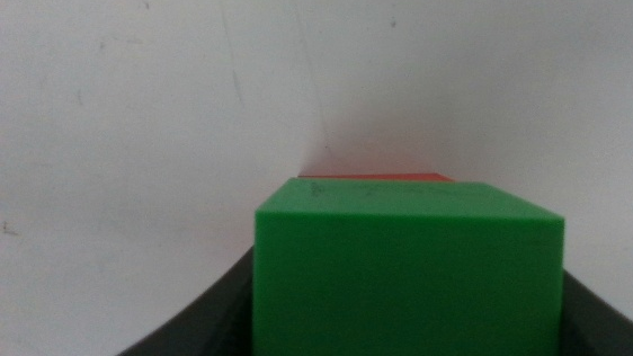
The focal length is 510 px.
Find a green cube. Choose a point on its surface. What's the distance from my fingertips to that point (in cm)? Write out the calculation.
Where the fingertips would meet: at (389, 288), depth ≈ 11.9 cm
Green cube: at (409, 267), depth ≈ 8.6 cm
Forward = object depth - fingertip depth = 8.6 - 11.9 = -3.3 cm
Right of the fingertips ≈ 0.2 cm
Down from the fingertips ≈ -1.2 cm
Distance = √(forward² + right² + down²) = √((-3.3)² + 0.2² + (-1.2)²) = 3.5 cm
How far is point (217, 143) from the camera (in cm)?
17.4
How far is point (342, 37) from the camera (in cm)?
17.6
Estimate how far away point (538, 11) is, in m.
0.182
